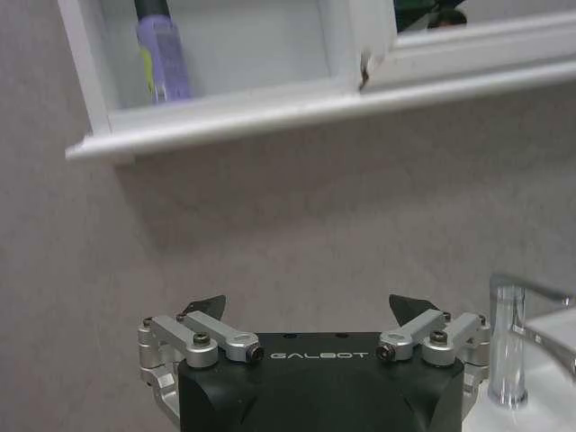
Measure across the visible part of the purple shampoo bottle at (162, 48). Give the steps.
Actual size ≈ 4.0 cm
Edges: (142, 53), (180, 45)
Size in the image = √((180 - 142)² + (53 - 45)²) = 39 px
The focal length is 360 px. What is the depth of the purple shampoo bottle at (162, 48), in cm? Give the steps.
Distance from the camera = focal length × actual size / size in the image = 360 × 4.0 / 39 = 36.9 cm
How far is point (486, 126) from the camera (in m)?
0.529
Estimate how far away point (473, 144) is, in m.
0.529
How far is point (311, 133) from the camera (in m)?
0.485
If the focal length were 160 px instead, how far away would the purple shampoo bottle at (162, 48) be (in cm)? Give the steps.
Distance from the camera = focal length × actual size / size in the image = 160 × 4.0 / 39 = 16.4 cm
